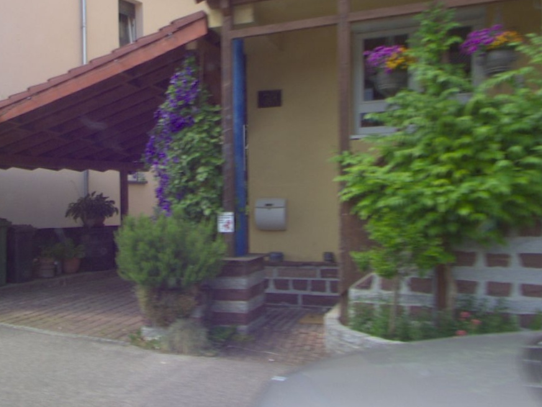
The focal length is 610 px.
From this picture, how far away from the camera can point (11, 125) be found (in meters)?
7.96

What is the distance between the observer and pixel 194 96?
21.9 ft

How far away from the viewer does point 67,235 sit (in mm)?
11494

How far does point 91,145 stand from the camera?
9.85 metres

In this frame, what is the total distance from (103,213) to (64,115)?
10.1 feet

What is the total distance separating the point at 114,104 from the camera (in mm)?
8563

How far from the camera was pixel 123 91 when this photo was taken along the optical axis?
316 inches

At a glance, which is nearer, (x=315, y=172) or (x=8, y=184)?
(x=315, y=172)

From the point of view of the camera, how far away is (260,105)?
8.01 metres

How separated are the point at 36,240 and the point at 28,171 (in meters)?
1.25

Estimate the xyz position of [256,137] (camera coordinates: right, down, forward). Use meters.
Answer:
(-0.21, -0.82, 8.04)

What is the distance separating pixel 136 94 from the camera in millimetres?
8449

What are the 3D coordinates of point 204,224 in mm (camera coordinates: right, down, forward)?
(-691, 200, 6275)

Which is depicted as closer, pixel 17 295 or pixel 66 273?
pixel 17 295

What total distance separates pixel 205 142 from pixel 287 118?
167 cm

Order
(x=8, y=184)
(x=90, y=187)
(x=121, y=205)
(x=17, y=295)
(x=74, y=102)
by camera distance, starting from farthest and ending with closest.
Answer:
(x=121, y=205) → (x=90, y=187) → (x=8, y=184) → (x=17, y=295) → (x=74, y=102)

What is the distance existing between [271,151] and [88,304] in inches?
130

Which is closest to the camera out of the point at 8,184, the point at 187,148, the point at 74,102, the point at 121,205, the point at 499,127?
the point at 499,127

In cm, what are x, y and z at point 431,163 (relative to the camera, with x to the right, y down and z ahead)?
(136, -33, 570)

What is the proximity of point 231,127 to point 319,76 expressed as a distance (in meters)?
1.84

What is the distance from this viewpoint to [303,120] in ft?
25.9

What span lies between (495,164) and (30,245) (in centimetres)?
708
